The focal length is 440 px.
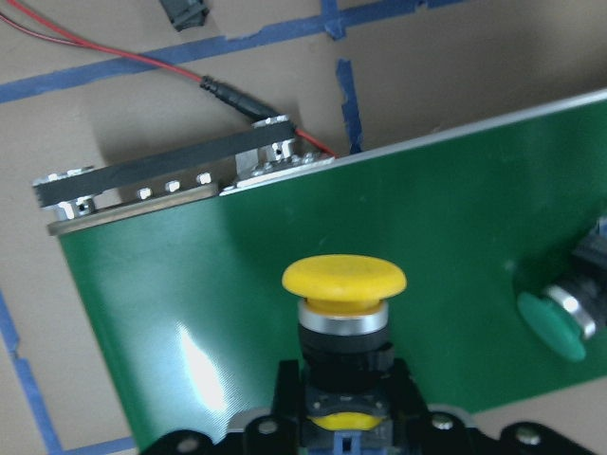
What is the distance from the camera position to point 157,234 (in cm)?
20.3

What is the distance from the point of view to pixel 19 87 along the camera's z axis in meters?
0.25

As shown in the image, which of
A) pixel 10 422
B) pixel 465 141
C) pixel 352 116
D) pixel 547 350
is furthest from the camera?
pixel 10 422

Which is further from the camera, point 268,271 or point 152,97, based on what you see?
point 152,97

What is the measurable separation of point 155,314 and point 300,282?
0.10 meters

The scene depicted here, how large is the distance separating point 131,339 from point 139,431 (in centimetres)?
5.1

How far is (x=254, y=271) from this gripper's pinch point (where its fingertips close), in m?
0.07

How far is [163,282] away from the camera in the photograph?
0.21 meters

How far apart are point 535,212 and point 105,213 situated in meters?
0.20

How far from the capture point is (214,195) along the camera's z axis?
20.1cm

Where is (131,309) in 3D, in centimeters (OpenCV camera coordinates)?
(-8.3, 3.8, 21.0)

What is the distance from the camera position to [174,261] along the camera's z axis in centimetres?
20.6

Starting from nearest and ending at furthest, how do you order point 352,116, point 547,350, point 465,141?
point 465,141 → point 547,350 → point 352,116

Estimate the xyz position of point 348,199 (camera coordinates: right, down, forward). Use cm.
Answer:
(2.0, -1.4, 20.7)

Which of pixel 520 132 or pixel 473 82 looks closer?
pixel 520 132

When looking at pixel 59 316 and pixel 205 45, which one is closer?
pixel 205 45

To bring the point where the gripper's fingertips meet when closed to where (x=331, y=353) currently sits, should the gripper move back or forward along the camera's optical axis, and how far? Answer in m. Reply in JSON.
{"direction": "back", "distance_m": 0.027}

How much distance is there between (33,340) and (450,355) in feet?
0.85

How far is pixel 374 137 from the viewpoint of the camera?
0.27 m

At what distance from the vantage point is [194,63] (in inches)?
10.00

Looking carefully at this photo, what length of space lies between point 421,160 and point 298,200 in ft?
0.20

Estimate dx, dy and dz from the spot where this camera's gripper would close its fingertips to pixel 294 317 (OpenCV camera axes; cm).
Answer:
(-1.8, -1.4, 5.8)

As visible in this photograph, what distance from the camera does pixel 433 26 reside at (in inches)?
10.33

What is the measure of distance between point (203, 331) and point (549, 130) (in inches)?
7.57

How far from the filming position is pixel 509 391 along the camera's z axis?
9.42 inches

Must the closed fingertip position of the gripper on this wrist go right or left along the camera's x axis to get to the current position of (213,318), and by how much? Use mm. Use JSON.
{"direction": "left", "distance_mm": 57}

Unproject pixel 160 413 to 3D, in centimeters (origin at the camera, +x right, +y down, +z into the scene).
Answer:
(-7.4, 9.4, 22.4)
